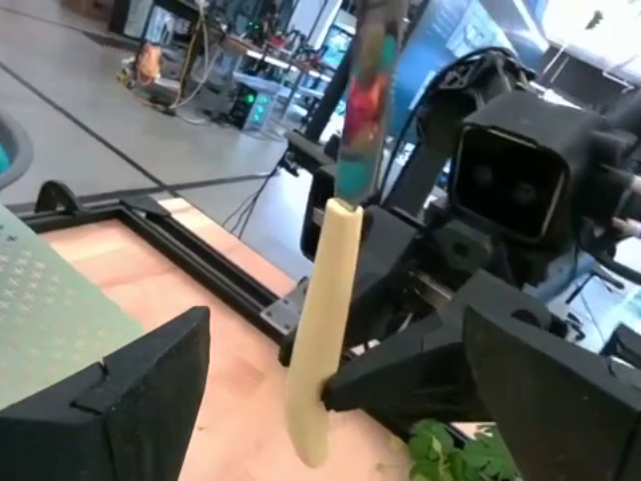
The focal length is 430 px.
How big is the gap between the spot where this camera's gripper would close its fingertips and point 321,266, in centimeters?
2.4

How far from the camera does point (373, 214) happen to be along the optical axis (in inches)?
7.91

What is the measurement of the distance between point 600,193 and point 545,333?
11.0 centimetres

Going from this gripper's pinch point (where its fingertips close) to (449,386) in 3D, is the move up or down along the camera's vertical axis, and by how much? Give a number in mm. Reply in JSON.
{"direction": "down", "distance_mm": 35}

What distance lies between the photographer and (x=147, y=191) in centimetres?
269.5

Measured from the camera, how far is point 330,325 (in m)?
0.14

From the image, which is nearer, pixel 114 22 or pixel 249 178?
pixel 249 178

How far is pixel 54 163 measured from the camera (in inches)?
95.04

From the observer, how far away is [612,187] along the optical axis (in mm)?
173

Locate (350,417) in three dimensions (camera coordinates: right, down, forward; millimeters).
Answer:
(38, 227, 553)

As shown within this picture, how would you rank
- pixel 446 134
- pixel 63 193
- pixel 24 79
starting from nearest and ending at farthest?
pixel 446 134 < pixel 63 193 < pixel 24 79

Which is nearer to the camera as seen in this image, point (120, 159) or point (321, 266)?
point (321, 266)

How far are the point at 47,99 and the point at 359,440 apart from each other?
3.57 meters

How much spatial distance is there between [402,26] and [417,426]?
0.52 meters

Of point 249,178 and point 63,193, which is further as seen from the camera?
point 249,178

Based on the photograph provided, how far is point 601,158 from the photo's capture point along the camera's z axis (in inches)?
6.62

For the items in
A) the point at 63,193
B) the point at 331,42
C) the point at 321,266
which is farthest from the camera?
the point at 331,42

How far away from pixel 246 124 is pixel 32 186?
291.4cm

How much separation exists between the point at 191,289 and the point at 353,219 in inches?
21.00

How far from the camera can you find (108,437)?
5.9 cm

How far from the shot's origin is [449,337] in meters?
0.16

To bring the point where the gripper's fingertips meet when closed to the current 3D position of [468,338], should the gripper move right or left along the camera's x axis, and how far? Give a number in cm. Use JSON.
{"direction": "right", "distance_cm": 3.2}

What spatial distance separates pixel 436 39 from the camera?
88.3 centimetres

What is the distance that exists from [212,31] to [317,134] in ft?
12.13

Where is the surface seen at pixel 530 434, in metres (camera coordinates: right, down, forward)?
(0.040, 0.037, 0.083)

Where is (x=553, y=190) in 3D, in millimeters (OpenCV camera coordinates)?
(90, -19, 171)

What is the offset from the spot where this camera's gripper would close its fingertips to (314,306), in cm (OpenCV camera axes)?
(-0.6, 0.0, 2.4)
